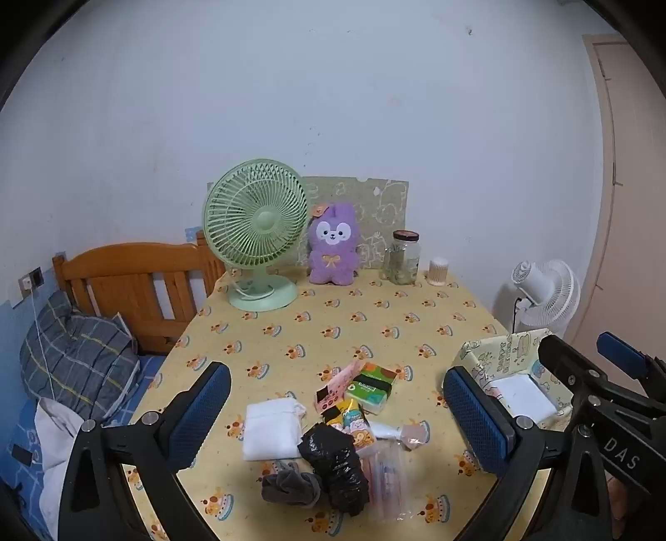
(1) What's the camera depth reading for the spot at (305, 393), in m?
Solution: 0.352
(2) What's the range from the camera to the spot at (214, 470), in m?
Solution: 0.221
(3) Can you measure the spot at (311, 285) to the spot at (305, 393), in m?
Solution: 0.366
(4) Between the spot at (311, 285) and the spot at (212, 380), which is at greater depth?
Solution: spot at (311, 285)
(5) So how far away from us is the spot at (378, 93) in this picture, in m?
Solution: 0.559
